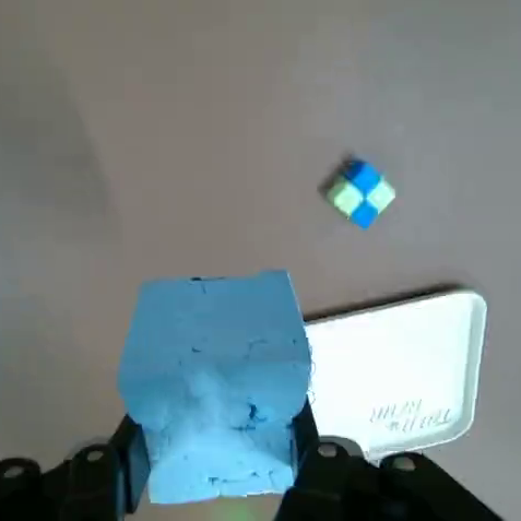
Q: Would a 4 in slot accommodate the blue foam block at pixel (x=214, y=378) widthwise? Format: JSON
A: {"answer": true}
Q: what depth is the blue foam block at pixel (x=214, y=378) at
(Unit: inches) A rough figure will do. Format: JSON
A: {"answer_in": 5}
